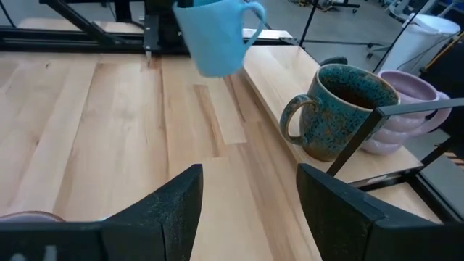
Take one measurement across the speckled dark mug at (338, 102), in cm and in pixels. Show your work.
Actual size ~ 14.0 cm
Edges: (293, 143), (372, 73)
Size in pixels = sqrt((372 - 293)**2 + (143 - 73)**2) = 106 px
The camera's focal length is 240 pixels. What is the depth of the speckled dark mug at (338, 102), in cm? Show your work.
Depth = focal length * actual size / size in pixels = 240 * 14.0 / 106 = 31.7 cm
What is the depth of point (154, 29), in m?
0.600
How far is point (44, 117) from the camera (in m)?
0.384
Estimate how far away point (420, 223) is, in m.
0.055
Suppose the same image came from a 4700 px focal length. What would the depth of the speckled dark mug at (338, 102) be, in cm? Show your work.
Depth = focal length * actual size / size in pixels = 4700 * 14.0 / 106 = 620.8 cm
